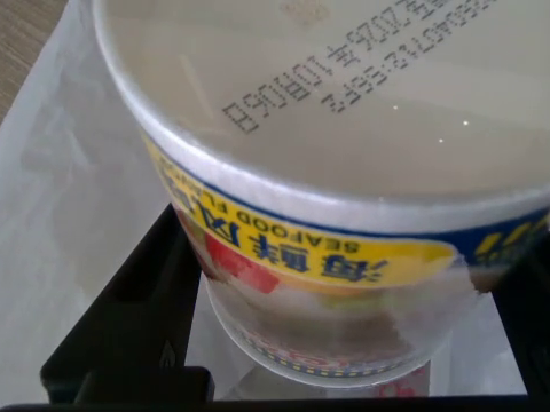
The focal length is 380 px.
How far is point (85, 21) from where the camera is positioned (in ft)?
0.648

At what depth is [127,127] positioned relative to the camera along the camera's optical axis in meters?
0.189

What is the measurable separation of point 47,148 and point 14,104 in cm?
2.7

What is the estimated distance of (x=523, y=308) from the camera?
3.33 inches

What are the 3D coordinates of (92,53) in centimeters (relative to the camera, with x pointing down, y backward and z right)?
(-7.7, -19.4, -9.1)

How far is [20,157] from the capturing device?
7.14 inches

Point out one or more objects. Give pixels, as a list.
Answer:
- cup [375, 172]

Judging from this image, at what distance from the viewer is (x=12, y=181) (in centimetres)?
17.9

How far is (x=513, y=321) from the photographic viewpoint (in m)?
0.089

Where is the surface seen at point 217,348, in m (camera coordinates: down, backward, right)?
(0.062, -0.166, -0.025)

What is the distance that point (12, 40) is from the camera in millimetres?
191

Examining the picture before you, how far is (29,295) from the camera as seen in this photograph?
17.0 cm
